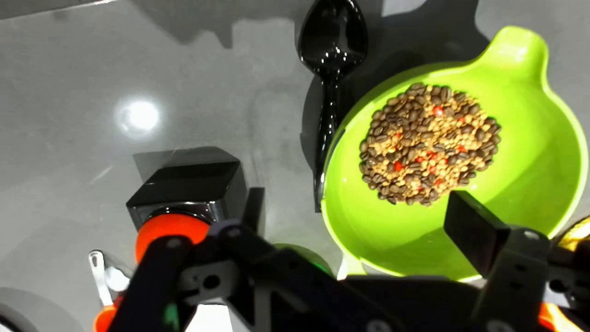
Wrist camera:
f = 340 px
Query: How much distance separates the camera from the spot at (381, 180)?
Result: It's roughly 33.7cm from the lens.
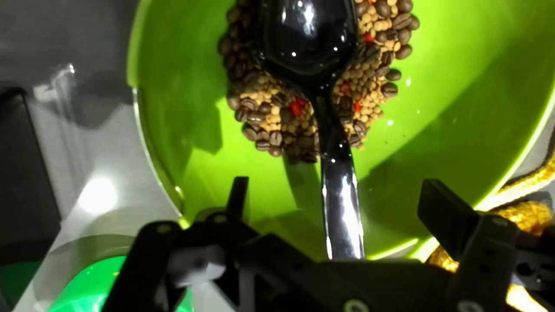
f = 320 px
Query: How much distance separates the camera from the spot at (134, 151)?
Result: It's roughly 21.7cm from the lens.
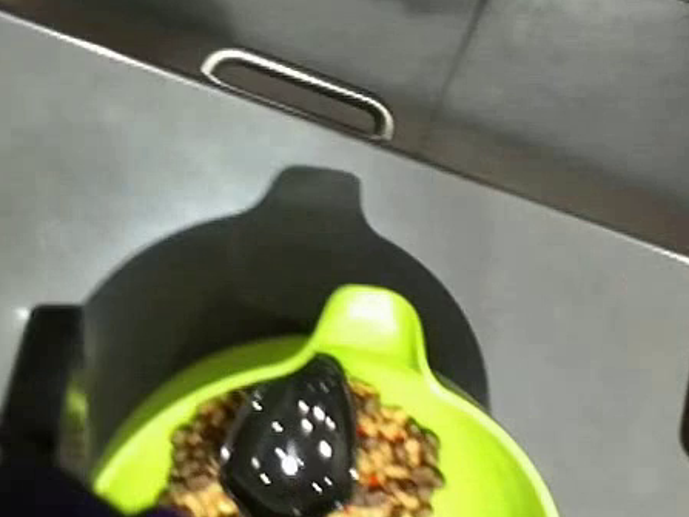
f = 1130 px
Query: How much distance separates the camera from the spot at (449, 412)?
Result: It's roughly 45.8cm from the lens.
